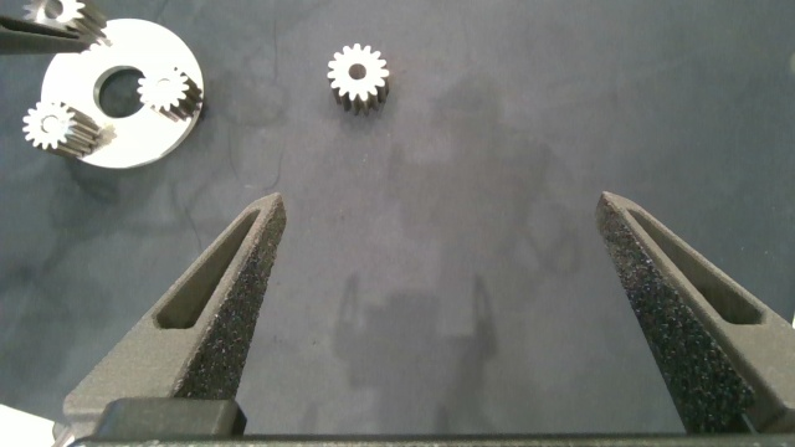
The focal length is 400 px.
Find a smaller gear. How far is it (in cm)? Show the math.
Position in the image: (357, 73)
Endpoints: (331, 88), (387, 69)
Span in pixels = √((387 - 331)² + (88 - 69)²) = 59 px
Physical span ≈ 4.8 cm
Depth = focal length · physical span / span in pixels = 400 · 4.8 / 59 = 32.5 cm
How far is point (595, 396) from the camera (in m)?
0.325
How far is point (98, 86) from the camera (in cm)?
35.6
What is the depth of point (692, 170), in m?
0.351
